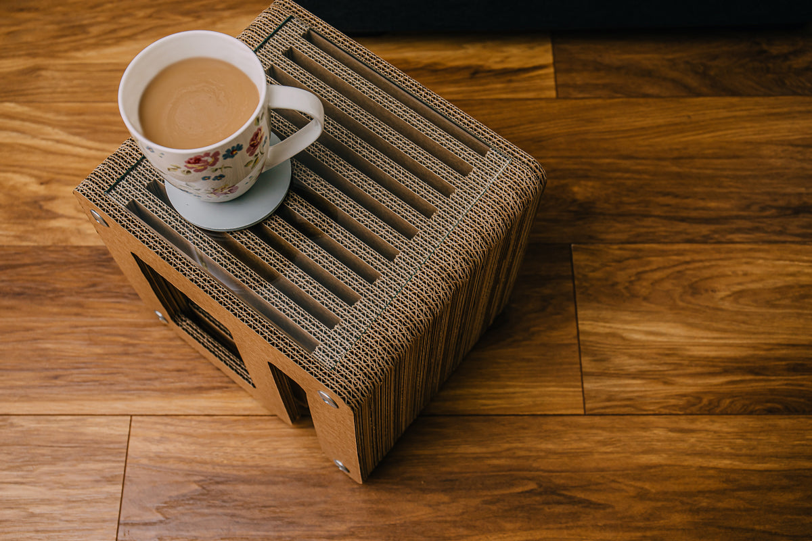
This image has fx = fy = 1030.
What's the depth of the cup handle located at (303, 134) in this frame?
66.5 cm

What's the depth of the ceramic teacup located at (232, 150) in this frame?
61.7 cm

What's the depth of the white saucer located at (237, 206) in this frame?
68.3 cm

